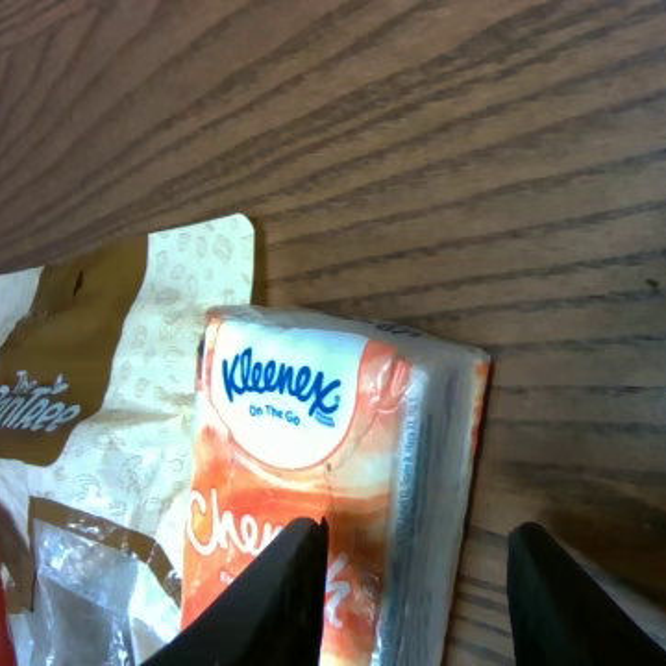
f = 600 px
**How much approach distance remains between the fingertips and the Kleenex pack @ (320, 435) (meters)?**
About 0.013 meters.

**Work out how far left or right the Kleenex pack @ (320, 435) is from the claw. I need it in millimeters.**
Left by 17 millimeters.

